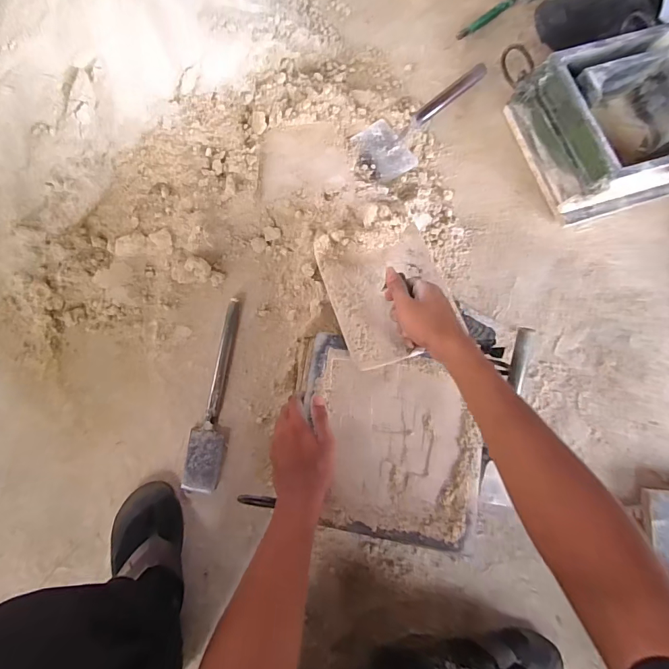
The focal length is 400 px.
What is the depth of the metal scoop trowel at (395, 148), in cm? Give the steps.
Opposite edges: (351, 146), (487, 69)
Actual span ≈ 26.6 cm
Apparent span = √((487 - 351)² + (146 - 69)²) = 156 px
Distance = focal length · actual span / apparent span = 400 · 26.6 / 156 = 68.2 cm
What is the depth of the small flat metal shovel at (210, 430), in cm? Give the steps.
Opposite edges: (237, 297), (198, 493)
Actual span ≈ 33.0 cm
Apparent span = √((237 - 198)² + (493 - 297)²) = 200 px
Distance = focal length · actual span / apparent span = 400 · 33.0 / 200 = 66.0 cm
